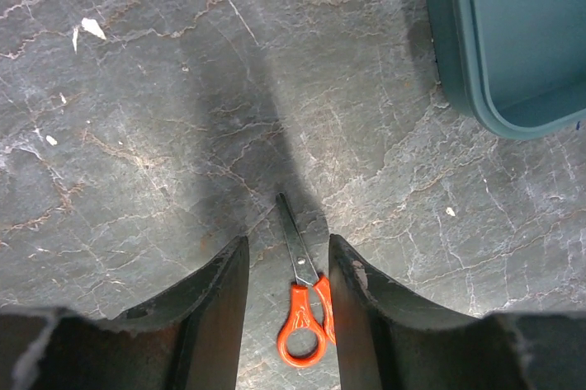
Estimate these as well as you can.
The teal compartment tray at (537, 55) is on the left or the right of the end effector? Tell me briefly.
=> Relative to the end effector, the teal compartment tray at (537, 55) falls on the right.
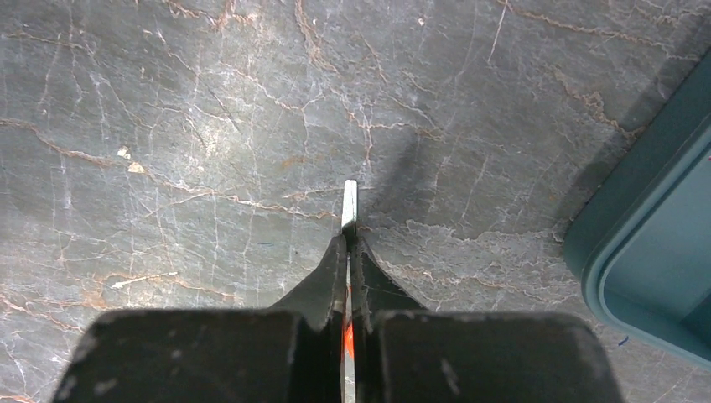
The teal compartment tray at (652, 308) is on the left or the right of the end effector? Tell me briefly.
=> Relative to the end effector, the teal compartment tray at (652, 308) falls on the right.
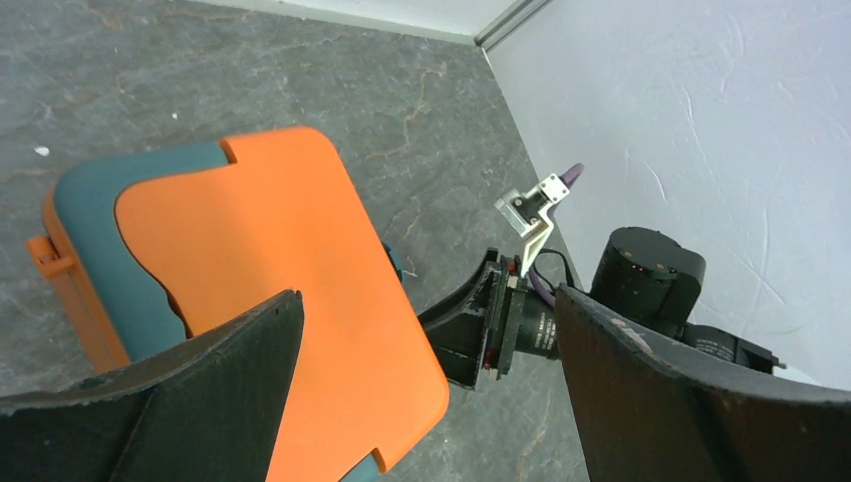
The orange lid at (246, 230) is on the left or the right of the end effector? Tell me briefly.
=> Relative to the end effector, the orange lid at (246, 230) falls on the left.
